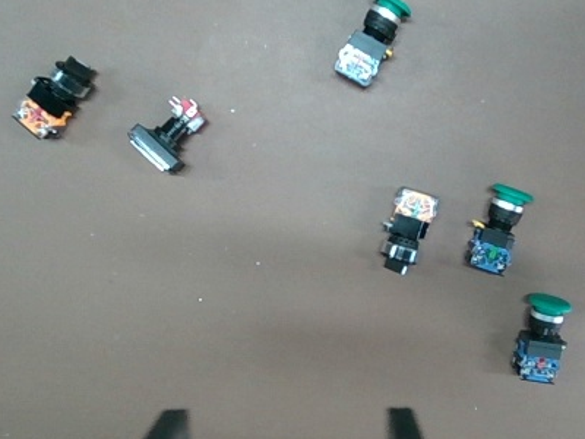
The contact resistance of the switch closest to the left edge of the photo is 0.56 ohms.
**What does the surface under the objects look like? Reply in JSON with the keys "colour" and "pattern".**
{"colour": "greyish brown", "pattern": "plain"}

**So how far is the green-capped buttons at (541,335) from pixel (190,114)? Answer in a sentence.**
It comes to 14.8 inches.

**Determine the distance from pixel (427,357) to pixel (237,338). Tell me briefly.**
Somewhere around 7.3 inches.

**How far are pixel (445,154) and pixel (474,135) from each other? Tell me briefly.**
About 1.2 inches, straight-line.

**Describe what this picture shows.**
Several small electrical push buttons and switches lie scattered on a plain brownish surface, with the dark tips of a gripper at the bottom edge.

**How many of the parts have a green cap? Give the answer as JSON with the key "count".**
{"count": 3}

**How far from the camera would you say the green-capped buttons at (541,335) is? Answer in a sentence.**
The camera is 19.9 inches from the green-capped buttons at (541,335).

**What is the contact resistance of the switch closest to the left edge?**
0.56 ohms

